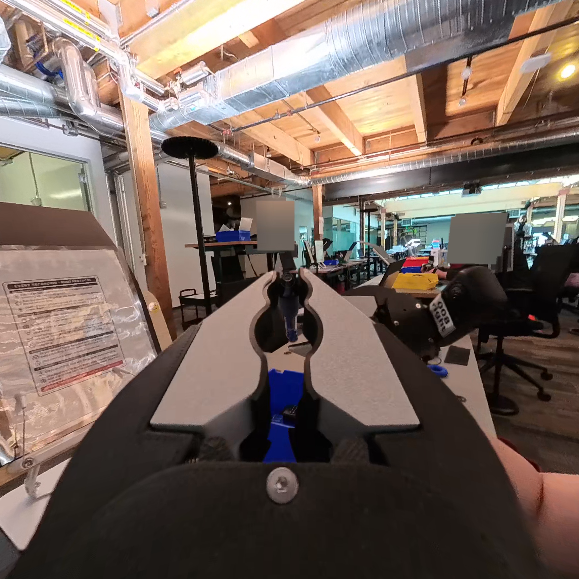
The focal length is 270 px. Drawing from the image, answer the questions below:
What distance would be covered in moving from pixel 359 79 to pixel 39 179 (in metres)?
4.683

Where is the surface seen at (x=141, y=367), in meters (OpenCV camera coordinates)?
(-0.284, 0.151, 0.517)

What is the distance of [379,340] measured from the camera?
88mm

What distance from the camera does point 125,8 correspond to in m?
2.601

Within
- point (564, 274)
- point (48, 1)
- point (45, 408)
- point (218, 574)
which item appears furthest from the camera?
point (48, 1)

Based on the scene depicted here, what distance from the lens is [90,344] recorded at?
0.464 metres

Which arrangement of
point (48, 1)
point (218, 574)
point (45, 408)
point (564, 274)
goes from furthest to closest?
point (48, 1) → point (564, 274) → point (45, 408) → point (218, 574)

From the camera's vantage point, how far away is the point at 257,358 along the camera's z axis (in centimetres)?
8.1

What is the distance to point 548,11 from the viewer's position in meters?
2.558

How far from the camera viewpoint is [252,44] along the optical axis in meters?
2.666

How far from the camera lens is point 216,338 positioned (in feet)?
0.294

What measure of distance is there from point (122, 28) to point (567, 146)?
22.092 feet

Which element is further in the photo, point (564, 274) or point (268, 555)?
point (564, 274)

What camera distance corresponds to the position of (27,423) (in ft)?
1.216

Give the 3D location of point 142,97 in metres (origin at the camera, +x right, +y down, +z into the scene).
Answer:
(-1.386, -1.811, 2.625)

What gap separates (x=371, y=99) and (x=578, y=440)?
497.1cm

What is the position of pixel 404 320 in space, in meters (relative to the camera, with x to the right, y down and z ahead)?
(0.122, 0.034, 0.283)

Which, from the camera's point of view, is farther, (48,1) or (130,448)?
(48,1)

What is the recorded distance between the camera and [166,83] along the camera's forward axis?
118.18 inches

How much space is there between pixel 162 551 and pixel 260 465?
0.76 inches

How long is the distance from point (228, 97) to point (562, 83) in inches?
201.84

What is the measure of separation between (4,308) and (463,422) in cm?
56.0
